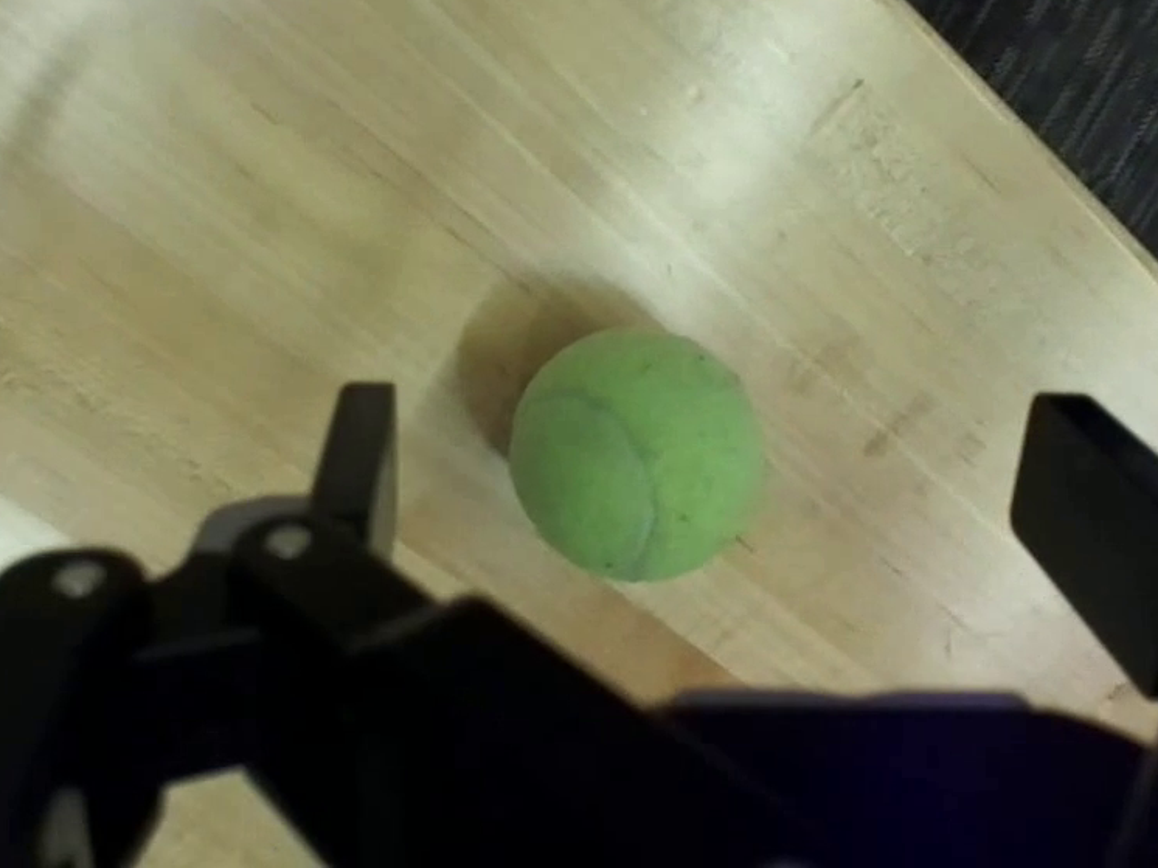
Would a 40 millimetres slot accommodate the green tennis ball widthwise?
=> No.
The green tennis ball is how far from the camera? No need to be exact.
=> 264 millimetres.
